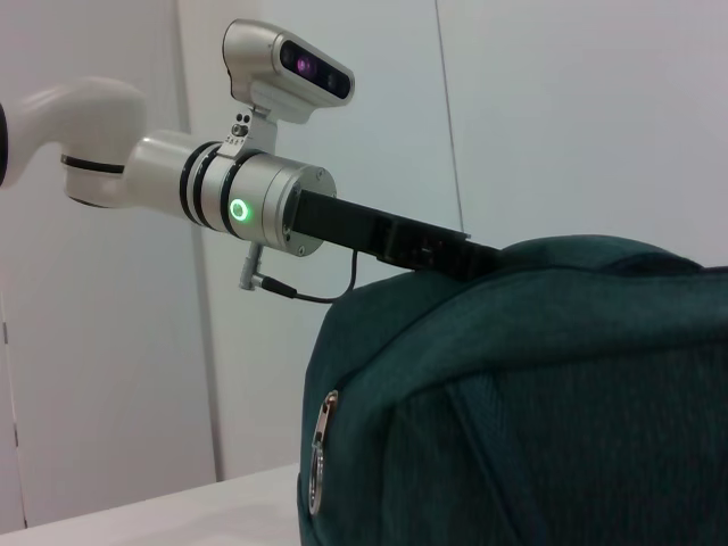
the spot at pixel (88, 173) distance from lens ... 473 millimeters
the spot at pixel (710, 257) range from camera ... 567 millimeters
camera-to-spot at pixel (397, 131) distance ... 848 millimeters
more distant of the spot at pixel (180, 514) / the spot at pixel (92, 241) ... the spot at pixel (92, 241)
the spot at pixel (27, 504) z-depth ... 1273 millimeters
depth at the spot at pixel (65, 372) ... 1307 millimeters
